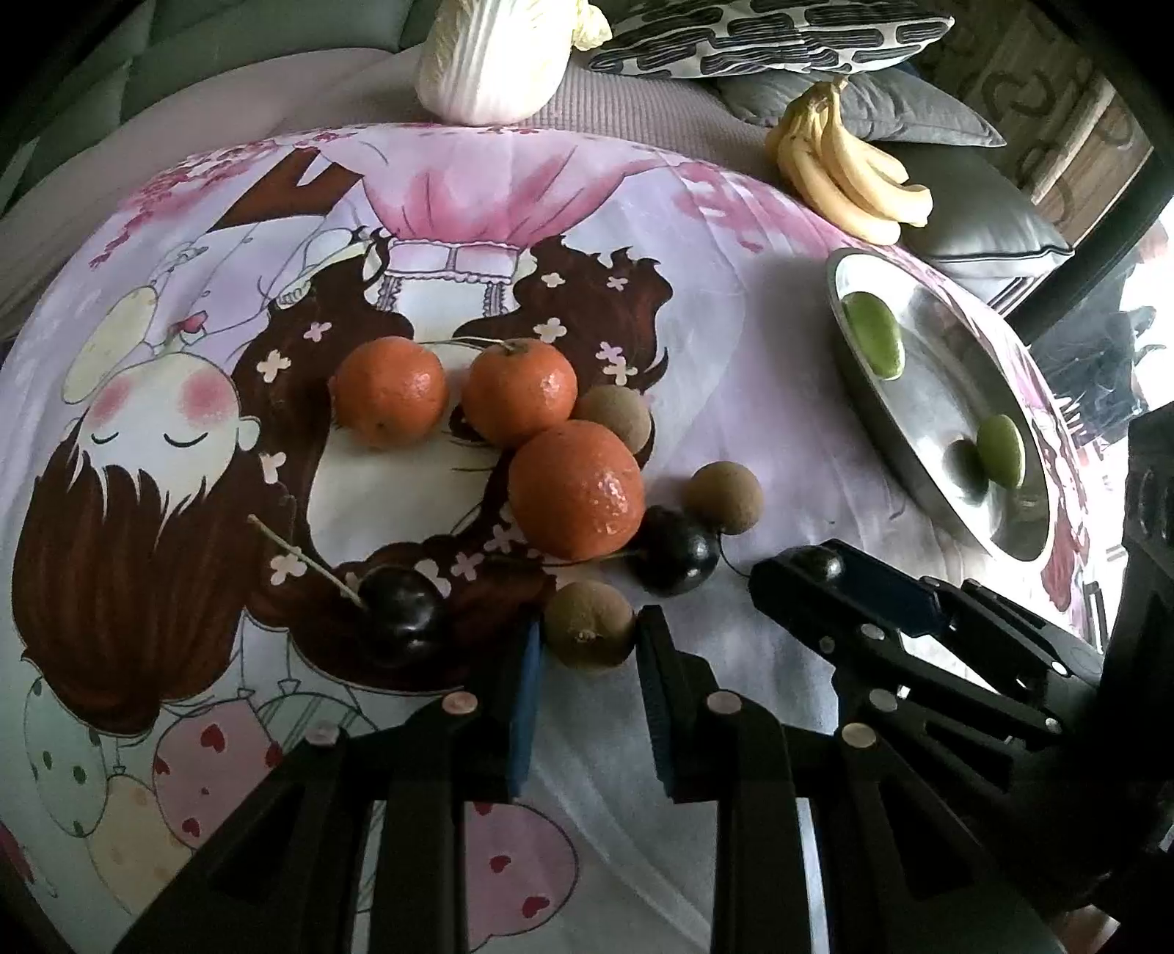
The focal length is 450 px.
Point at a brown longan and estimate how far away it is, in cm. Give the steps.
Pixel: (587, 624)
Opposite edges: (543, 623), (634, 623)
Span in the image = 634 - 543 = 91 px
True span ≈ 2.4 cm
Depth = focal length * true span / span in the image = 450 * 2.4 / 91 = 11.9 cm
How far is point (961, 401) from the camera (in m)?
0.25
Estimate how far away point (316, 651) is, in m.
0.11
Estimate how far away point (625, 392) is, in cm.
15.1
